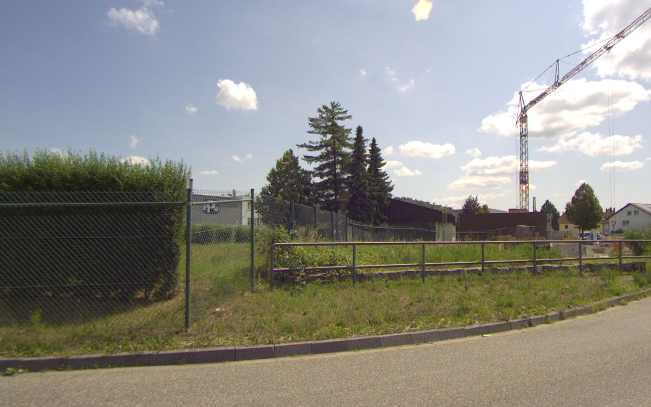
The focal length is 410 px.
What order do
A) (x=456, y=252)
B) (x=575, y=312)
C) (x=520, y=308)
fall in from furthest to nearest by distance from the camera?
(x=456, y=252) → (x=575, y=312) → (x=520, y=308)

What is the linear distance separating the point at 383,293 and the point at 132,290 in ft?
16.0

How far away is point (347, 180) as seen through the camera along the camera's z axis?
1979 inches

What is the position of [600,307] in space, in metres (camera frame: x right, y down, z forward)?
(5.77, 2.08, 8.49)

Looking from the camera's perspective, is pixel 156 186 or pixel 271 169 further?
pixel 271 169

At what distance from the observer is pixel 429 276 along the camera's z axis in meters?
10.4

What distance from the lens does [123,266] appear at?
25.1 feet

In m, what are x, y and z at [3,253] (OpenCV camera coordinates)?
(-5.88, 0.89, 7.57)

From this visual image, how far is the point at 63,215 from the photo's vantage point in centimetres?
749

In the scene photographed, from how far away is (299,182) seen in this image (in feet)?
174

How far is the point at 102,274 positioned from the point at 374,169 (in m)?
48.0

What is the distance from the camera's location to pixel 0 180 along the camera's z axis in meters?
7.18

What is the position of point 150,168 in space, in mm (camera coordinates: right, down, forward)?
(-3162, -611, 7545)

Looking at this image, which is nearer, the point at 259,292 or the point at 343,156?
the point at 259,292

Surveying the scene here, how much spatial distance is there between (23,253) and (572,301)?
34.8 ft

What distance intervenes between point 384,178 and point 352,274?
151 feet

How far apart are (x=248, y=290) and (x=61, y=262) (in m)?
3.41

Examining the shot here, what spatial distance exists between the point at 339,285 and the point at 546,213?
59.4m

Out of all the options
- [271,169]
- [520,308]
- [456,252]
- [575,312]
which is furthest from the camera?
[271,169]

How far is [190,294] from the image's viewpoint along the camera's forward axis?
308 inches

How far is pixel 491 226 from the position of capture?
203 ft

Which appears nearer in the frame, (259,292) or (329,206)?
(259,292)

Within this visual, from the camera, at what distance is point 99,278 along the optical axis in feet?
25.2
